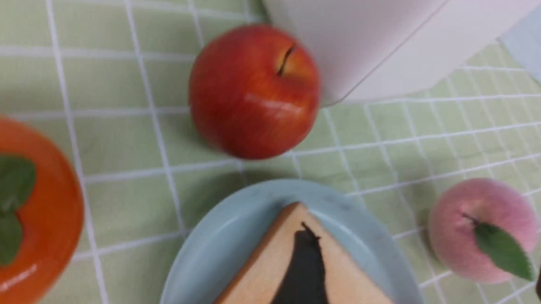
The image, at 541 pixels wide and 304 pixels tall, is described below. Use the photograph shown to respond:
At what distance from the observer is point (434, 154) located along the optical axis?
438mm

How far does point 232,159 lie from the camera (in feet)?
0.982

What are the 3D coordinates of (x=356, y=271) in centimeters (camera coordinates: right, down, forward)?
(5.3, 7.4, 26.3)

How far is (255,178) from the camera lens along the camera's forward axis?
302 millimetres

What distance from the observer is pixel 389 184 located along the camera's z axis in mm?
380

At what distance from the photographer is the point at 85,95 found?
0.860 feet

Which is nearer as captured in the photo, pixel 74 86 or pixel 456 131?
pixel 74 86

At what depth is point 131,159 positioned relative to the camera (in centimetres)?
26.2

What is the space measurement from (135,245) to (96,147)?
0.064m

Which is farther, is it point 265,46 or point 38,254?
point 265,46

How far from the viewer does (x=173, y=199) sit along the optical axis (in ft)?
0.867

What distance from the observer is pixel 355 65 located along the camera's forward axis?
0.858ft

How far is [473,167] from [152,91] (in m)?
0.355

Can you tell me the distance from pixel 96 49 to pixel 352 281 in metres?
0.219

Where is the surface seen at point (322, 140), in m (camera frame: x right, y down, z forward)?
(0.044, -0.010, 0.362)

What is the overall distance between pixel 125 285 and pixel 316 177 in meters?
0.166

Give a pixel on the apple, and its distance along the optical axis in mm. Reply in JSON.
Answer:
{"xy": [254, 91], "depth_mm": 224}

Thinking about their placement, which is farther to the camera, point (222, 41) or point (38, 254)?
point (222, 41)
